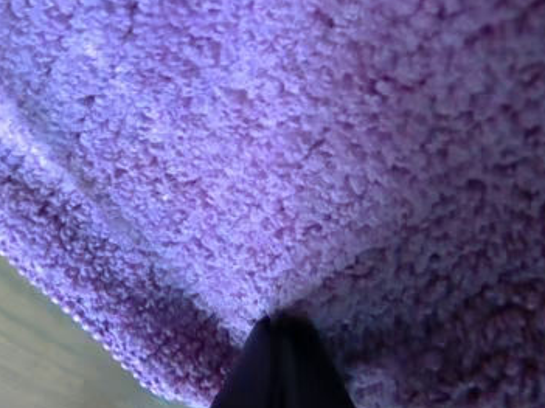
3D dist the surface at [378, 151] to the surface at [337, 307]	3 cm
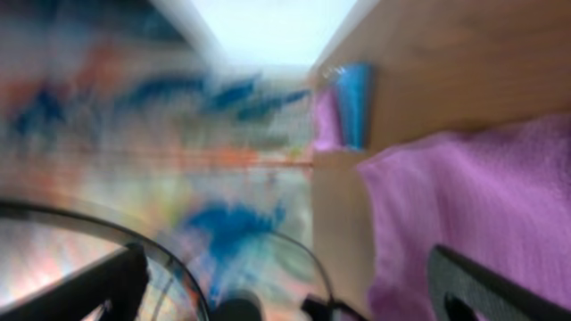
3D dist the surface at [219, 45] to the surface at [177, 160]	59 cm
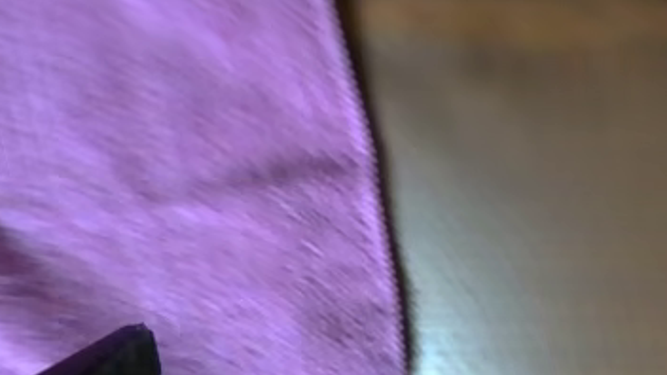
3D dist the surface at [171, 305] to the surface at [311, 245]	5 cm
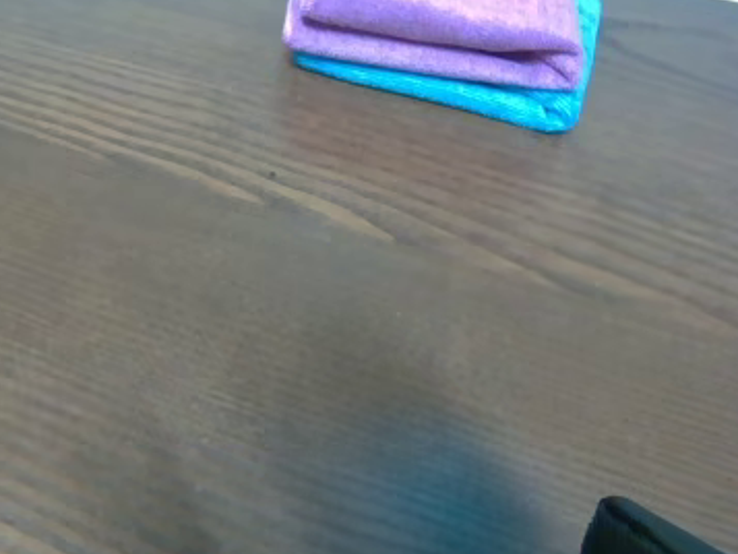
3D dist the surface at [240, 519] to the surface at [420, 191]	18 cm
